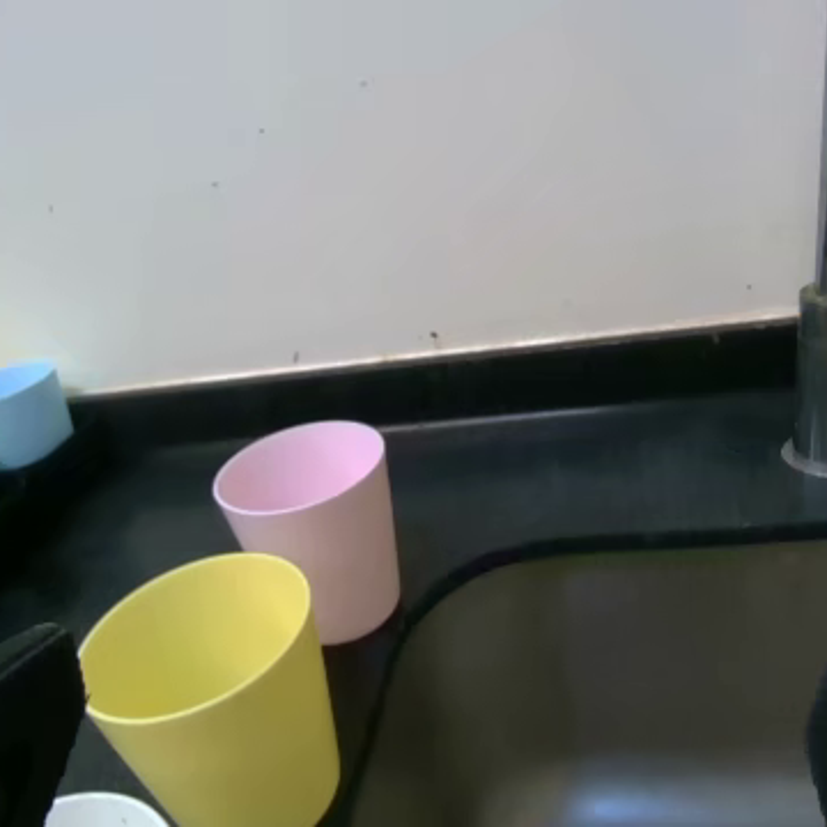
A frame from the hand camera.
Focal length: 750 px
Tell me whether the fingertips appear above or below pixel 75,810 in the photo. Above
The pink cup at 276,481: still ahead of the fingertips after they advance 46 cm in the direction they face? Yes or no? No
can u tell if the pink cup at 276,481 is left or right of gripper Left
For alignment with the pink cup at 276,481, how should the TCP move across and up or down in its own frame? 8.3 cm left, 11.9 cm down
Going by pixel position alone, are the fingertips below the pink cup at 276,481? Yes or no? Yes
